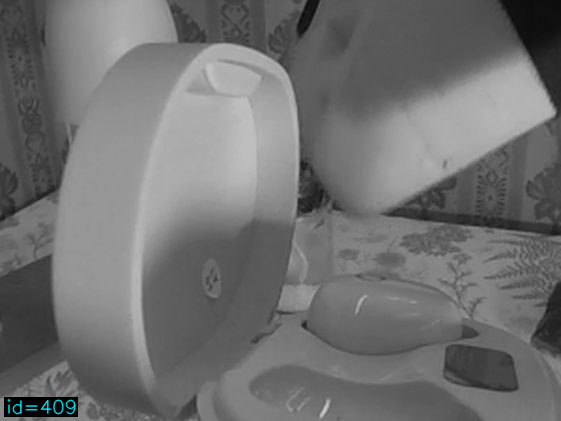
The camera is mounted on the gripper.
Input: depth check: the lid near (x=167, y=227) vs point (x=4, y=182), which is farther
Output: point (x=4, y=182)
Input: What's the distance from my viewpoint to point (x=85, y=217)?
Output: around 6.4 centimeters
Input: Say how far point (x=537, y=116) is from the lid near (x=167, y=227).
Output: around 9.4 centimeters
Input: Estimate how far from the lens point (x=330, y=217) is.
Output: around 56.6 centimeters
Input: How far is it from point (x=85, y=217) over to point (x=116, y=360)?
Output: around 1.3 centimeters
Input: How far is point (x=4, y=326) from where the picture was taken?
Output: around 55.6 centimeters
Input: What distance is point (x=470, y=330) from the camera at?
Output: around 9.8 centimeters
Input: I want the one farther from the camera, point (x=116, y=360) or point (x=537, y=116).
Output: point (x=537, y=116)
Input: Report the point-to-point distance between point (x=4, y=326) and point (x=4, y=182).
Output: around 28.1 centimeters
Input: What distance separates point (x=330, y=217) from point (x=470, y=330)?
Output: around 46.8 centimeters
